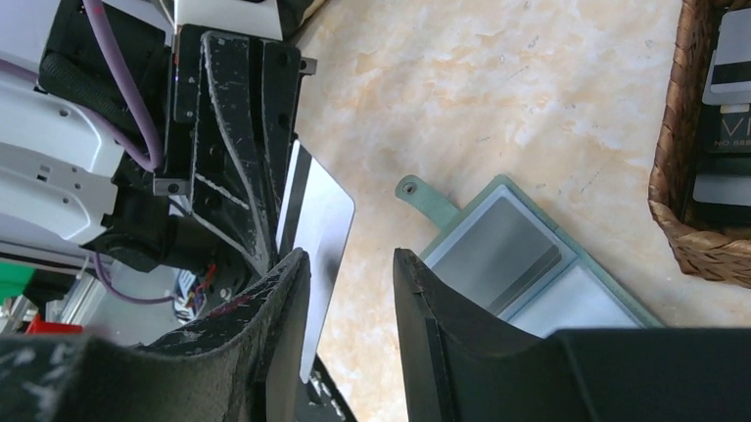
side-to-side offset of the basket @ (728, 255) from fingertips
In cm, please. -> Right 13.5 centimetres
